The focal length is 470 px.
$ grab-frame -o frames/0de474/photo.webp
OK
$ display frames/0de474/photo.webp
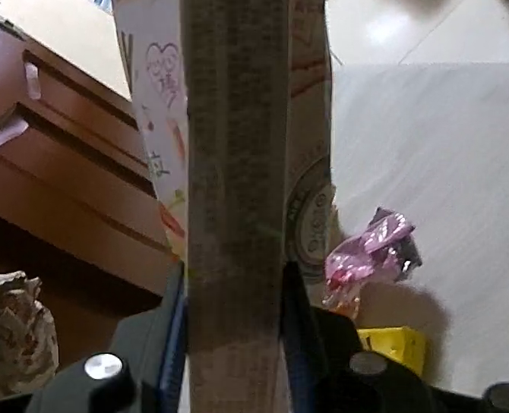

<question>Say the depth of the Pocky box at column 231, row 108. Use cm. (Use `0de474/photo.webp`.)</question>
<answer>8.4 centimetres</answer>
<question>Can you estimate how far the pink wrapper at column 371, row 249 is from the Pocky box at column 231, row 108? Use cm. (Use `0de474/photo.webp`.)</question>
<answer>30.1 centimetres</answer>
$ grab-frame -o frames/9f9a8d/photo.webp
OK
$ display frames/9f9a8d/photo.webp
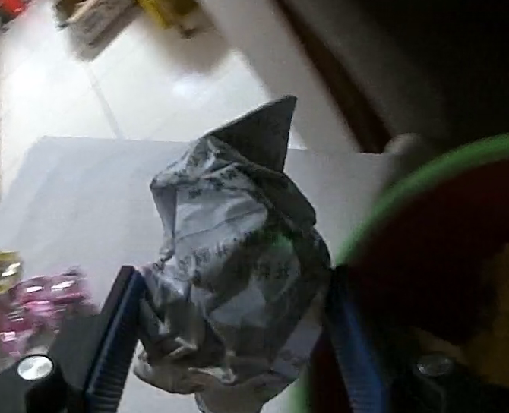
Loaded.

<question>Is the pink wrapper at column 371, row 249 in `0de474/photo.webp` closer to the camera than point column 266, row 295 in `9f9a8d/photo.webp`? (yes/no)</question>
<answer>no</answer>
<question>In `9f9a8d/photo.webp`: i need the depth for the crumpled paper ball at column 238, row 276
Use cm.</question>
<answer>10.9 centimetres</answer>
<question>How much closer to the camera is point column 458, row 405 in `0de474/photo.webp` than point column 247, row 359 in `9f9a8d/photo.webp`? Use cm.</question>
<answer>3.8 centimetres</answer>
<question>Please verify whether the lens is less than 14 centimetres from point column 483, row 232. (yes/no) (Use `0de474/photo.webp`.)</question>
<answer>no</answer>
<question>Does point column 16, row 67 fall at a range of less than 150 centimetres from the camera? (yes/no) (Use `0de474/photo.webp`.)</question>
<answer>yes</answer>
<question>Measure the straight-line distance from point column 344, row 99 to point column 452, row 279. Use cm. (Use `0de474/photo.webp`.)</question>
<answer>27.8 centimetres</answer>
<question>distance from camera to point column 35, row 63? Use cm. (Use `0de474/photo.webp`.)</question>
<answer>107.5 centimetres</answer>
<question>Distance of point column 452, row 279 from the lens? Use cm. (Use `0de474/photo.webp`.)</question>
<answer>33.0 centimetres</answer>
